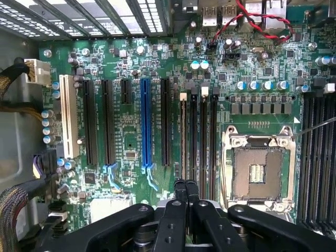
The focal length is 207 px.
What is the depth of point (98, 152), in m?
0.226
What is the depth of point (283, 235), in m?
0.082
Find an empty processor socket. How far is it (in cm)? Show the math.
Pixel: (257, 170)
Endpoints: (256, 200), (258, 148)
Apparent size = √((258 − 256)² + (200 − 148)²) = 52 px
Real size ≈ 5.7 cm
Distance = focal length × real size ÷ apparent size = 207 × 5.7 ÷ 52 = 22.7 cm
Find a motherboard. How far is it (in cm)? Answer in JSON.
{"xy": [132, 136], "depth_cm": 22.3}
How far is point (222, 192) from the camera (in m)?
0.221
